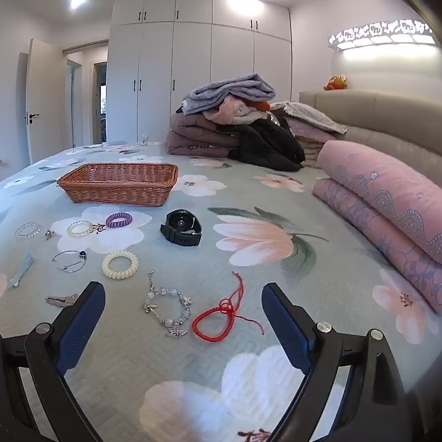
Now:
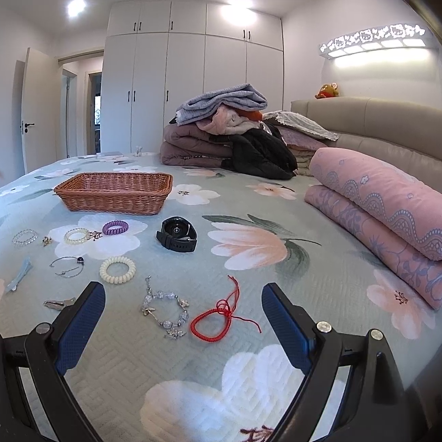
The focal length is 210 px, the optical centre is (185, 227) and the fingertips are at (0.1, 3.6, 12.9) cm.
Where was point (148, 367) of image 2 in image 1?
[148, 367]
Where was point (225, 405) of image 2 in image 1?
[224, 407]
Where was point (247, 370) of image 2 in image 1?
[248, 372]
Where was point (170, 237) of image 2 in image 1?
[175, 230]
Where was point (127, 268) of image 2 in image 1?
[130, 263]
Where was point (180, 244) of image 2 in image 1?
[184, 238]
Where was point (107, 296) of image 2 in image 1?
[108, 295]
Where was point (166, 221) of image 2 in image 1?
[170, 214]
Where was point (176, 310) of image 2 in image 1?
[178, 308]
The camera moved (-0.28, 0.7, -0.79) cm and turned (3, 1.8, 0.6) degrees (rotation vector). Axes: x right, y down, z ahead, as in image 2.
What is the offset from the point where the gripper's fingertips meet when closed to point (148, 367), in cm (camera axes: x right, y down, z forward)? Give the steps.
Same point in image 1: (148, 367)
Lens distortion: noticeable, but triangulation still works here
With the camera's turn undone = (148, 367) rotated by (-3, -1.8, -0.6) degrees = (141, 385)
Disparity in y = 385 - 367 = 18 px
Pixels from centre = 385 - 227 = 158 px
Depth = (focal length * move down - pixels from centre * move ahead) / disparity = (210 * 0.7 - 158 * (-0.79)) / 18 = (147 - (-124.82)) / 18 = 271.82 / 18 = 15.1 cm
Right of the camera ≈ -3.2 cm
Down from the camera ≈ 12.2 cm
From the fingertips = (right, down, depth) - fingertips = (-3.2, 12.2, 15.1) - (0.1, 3.6, 12.9) = (-3.3, 8.6, 2.2) cm
If I closed now, would that point be between the fingertips? no
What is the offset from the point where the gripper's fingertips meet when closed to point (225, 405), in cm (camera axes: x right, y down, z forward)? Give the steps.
Same point in image 1: (224, 407)
Lens distortion: too large to triangulate
Estimated depth ≈ 12.1 cm
Right of the camera ≈ 3.3 cm
Down from the camera ≈ 14.4 cm
From the fingertips = (right, down, depth) - fingertips = (3.3, 14.4, 12.1) - (0.1, 3.6, 12.9) = (3.2, 10.8, -0.8) cm
If I closed now, would that point be between the fingertips? no
